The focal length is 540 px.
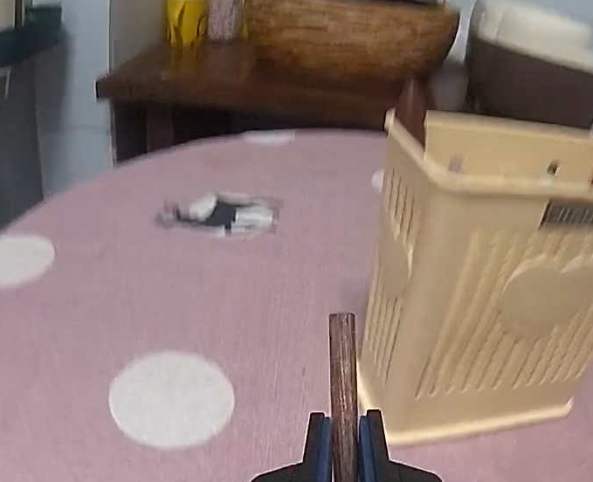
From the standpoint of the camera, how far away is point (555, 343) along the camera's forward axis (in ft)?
0.81

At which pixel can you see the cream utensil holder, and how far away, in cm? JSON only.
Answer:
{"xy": [509, 299], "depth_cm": 21.8}

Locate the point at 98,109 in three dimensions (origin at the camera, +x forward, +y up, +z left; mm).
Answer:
(911, 243, 362)

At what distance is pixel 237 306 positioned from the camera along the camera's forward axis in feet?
1.16

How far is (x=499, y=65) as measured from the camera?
0.73 meters

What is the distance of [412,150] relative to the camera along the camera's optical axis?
0.663 ft

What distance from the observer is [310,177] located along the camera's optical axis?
533 millimetres

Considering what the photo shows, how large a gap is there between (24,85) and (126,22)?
21.4cm

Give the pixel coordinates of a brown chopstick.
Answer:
[341, 368]

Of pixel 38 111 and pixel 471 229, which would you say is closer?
pixel 471 229

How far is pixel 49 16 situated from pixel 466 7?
873 millimetres

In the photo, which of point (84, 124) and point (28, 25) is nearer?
point (28, 25)

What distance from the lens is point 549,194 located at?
0.19 metres

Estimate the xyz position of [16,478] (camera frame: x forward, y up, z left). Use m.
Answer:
(0.225, -0.115, 0.145)

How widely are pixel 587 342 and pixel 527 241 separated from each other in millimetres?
96

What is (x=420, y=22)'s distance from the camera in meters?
0.77

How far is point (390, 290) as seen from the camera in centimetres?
24.2

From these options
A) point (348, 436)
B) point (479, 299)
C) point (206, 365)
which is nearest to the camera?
point (348, 436)
